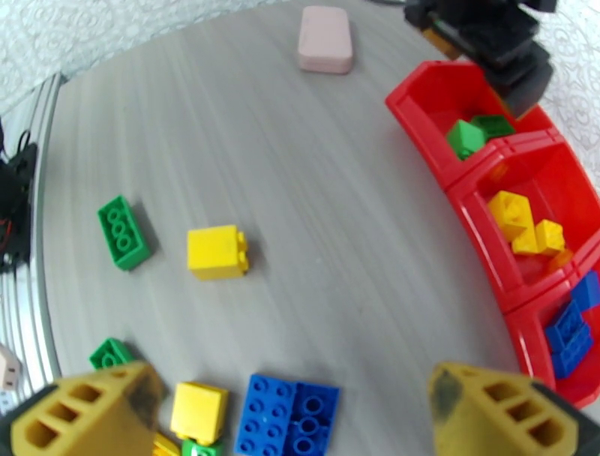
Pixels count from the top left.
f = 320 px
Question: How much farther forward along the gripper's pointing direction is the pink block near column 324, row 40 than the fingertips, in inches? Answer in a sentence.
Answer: The along-axis distance from the fingertips to the pink block near column 324, row 40 works out to 14.4in.

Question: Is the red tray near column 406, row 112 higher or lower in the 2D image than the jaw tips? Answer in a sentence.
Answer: The red tray near column 406, row 112 is higher in the 2D image.

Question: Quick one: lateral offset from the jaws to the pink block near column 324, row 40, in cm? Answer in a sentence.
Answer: The left/right gap between the gripper fingers and the pink block near column 324, row 40 measures 3.3cm to the right.

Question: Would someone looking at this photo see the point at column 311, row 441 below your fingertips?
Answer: Yes.

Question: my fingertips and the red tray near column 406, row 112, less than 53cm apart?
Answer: Yes

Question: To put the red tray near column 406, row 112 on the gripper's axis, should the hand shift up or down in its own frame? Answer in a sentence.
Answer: For pointing at the red tray near column 406, row 112, the required vertical shift in the end effector's frame is up.

